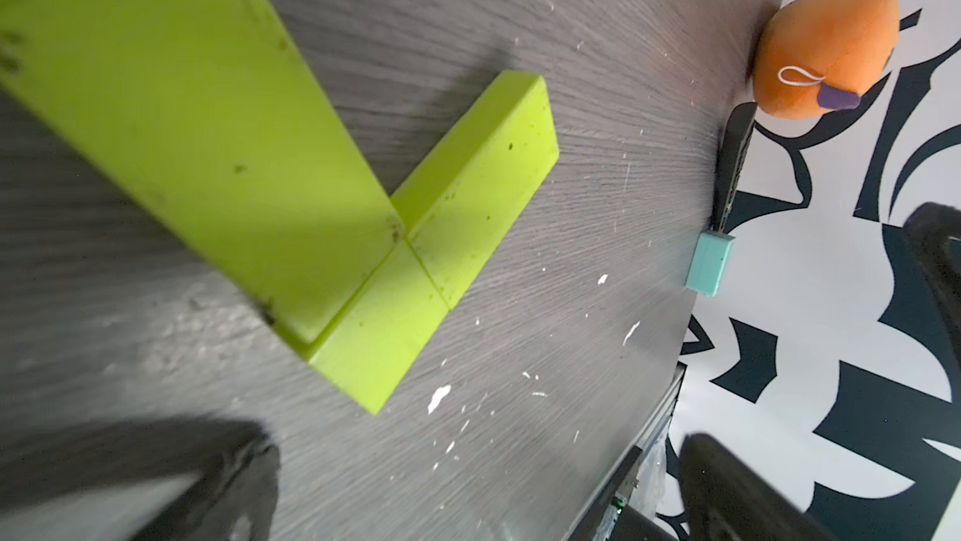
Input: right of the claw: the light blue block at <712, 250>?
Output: yes
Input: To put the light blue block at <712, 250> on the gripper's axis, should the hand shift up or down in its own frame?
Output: It's down.
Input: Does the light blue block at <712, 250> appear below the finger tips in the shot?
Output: No.
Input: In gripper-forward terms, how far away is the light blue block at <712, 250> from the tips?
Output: 333 mm from the fingertips.
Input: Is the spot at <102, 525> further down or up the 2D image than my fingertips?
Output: The spot at <102, 525> is further down in the 2D image.
